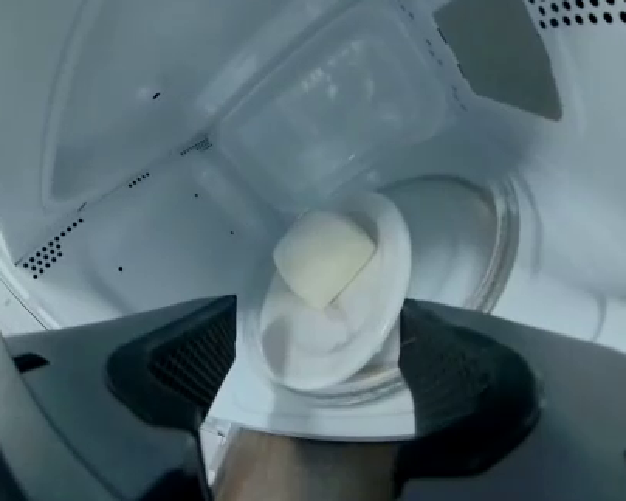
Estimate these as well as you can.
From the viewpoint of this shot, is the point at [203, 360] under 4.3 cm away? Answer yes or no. no
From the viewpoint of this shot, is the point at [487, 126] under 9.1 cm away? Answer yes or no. no
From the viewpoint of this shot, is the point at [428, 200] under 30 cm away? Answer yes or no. yes
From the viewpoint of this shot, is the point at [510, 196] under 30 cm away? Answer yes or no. yes
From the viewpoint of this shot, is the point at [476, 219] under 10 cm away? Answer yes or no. no
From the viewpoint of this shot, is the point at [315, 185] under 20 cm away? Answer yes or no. no
